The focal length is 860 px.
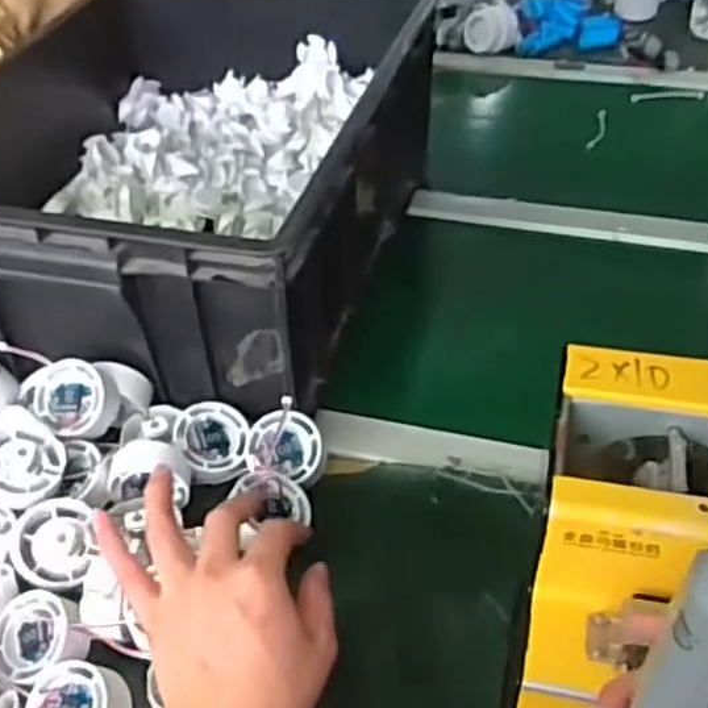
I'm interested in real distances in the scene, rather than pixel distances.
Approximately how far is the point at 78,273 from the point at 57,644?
246 mm

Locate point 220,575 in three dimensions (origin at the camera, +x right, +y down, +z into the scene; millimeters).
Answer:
(-65, 109, 410)

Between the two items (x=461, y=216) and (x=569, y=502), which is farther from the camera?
(x=461, y=216)

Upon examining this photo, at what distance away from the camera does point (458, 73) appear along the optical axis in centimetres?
117.5

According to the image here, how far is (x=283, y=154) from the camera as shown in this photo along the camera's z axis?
86.2cm

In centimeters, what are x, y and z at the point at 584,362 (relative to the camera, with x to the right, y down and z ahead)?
(12.5, 0.6, 47.4)

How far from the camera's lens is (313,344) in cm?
66.7

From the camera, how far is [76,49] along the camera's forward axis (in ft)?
2.883

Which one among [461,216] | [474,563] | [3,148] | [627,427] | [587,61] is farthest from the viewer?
[587,61]

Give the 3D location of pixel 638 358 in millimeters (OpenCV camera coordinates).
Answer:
(154, 4, 474)

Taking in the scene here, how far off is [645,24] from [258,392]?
898 mm

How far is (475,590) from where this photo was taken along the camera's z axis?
0.542 metres

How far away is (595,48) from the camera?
1.203 metres

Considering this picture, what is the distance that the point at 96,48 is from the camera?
2.962 ft

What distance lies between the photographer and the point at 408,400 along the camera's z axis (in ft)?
3.270

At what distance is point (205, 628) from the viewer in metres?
0.401

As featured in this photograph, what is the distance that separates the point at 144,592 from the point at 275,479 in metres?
0.157

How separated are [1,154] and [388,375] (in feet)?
1.485

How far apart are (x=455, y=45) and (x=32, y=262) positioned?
76.7 centimetres

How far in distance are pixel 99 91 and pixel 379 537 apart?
599mm

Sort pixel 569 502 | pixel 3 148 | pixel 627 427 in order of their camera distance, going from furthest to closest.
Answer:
pixel 3 148, pixel 627 427, pixel 569 502

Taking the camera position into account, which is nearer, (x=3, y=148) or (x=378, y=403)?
(x=3, y=148)

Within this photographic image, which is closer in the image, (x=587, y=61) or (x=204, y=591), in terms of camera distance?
(x=204, y=591)
